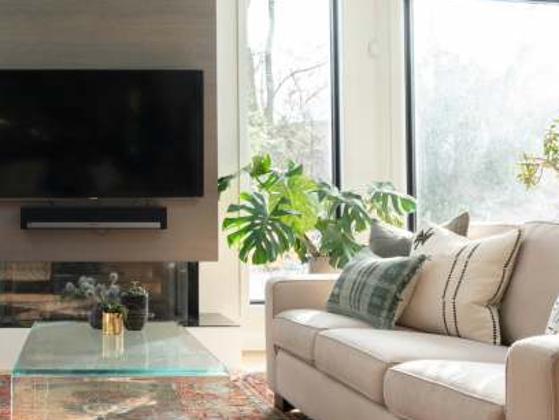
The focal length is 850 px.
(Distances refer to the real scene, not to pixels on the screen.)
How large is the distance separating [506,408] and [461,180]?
15.5 feet

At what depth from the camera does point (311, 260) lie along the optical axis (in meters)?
5.41

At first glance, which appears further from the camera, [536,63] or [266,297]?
[536,63]

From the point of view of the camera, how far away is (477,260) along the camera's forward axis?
3.19 metres

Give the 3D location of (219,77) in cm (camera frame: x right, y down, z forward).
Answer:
(-41, -86, 575)

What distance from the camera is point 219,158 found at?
5707 mm

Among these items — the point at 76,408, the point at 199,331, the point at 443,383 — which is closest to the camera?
the point at 443,383

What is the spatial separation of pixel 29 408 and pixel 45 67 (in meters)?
3.29

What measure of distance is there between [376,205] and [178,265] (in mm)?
1314

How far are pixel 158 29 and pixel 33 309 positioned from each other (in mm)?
1940

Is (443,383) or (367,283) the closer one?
(443,383)

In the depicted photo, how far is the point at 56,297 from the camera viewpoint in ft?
17.1

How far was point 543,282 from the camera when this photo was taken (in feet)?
9.89

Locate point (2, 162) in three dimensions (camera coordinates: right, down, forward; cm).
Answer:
(-171, -30, 512)

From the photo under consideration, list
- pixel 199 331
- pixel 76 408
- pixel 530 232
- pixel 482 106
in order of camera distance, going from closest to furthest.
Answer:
pixel 76 408 → pixel 530 232 → pixel 199 331 → pixel 482 106

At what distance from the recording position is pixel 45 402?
96.8 inches

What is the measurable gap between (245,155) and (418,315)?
2.63m

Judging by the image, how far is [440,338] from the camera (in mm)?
3069

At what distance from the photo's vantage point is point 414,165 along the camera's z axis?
6356mm

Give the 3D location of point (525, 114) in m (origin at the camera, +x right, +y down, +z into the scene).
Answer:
(1.65, -0.64, 6.56)

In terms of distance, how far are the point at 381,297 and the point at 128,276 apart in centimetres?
242

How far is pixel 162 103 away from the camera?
5.39 metres

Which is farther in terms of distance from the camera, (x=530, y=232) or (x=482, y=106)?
(x=482, y=106)
